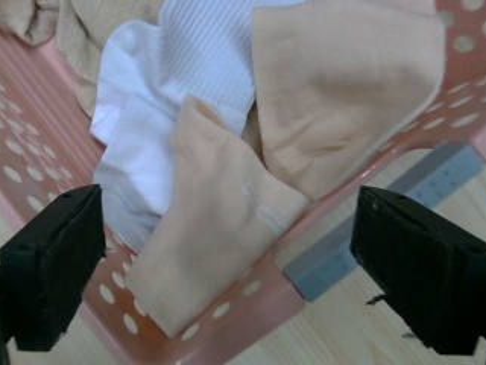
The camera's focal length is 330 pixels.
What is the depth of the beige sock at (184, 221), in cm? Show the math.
Physical size ≈ 8.3 cm
Edge pixels: (128, 283), (250, 150)
Apparent size = √((250 − 128)² + (283 − 150)²) = 180 px
Depth = focal length × physical size ÷ apparent size = 330 × 8.3 ÷ 180 = 15.2 cm
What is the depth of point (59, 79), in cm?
19.6
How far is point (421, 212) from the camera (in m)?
0.076
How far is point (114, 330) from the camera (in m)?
0.119
